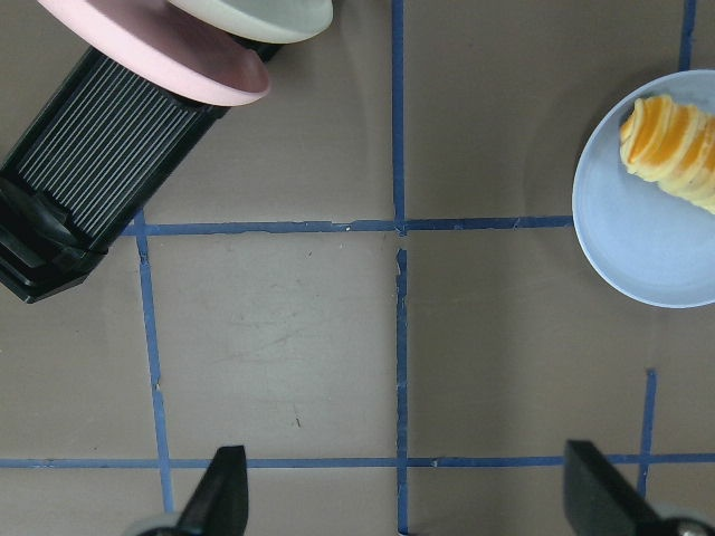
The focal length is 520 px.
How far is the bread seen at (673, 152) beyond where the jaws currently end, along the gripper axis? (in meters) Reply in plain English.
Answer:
The forward offset of the bread seen at (673, 152) from the gripper's fingertips along the gripper's axis is 0.268 meters.
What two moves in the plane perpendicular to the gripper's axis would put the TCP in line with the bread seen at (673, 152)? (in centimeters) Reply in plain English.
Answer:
The in-plane displacement from the gripper axis to the bread seen at (673, 152) amounts to 23.4 centimeters right and 12.2 centimeters up.
